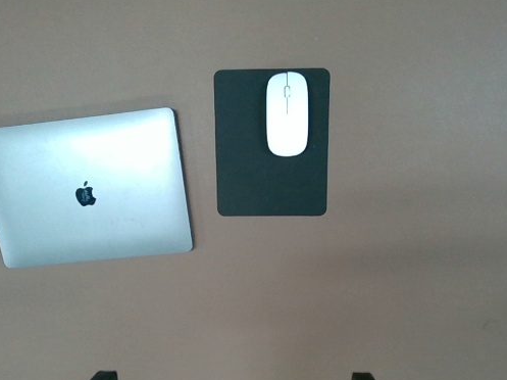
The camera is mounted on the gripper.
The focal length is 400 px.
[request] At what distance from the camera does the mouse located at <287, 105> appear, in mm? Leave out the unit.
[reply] 548
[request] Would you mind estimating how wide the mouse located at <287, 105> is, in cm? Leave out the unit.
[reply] 5.7
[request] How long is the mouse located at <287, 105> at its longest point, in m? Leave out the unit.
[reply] 0.114
